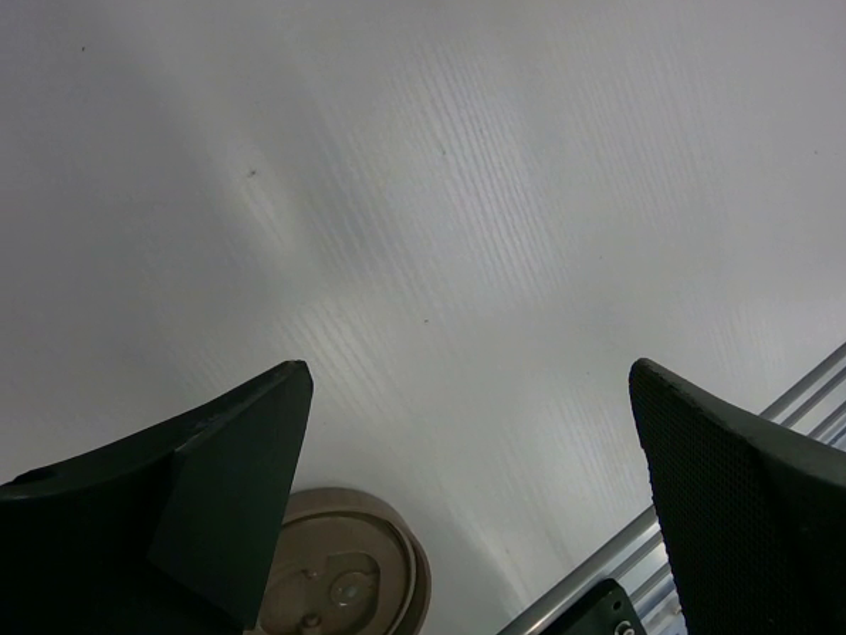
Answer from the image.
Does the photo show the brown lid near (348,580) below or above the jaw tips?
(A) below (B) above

A

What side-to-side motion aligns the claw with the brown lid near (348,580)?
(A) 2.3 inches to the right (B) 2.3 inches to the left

B

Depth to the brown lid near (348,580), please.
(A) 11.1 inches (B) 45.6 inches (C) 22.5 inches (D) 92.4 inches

A

